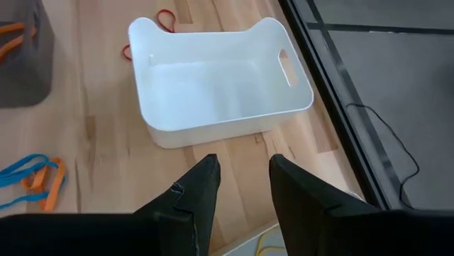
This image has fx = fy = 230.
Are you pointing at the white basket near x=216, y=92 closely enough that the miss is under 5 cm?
Yes.
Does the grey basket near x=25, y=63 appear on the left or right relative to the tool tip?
Left.
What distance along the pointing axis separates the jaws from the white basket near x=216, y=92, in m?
0.232 m.
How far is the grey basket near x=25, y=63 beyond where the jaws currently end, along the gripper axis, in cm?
12.7 cm.
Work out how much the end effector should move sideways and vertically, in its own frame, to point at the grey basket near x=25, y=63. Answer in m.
Left 0.200 m, then up 0.035 m.
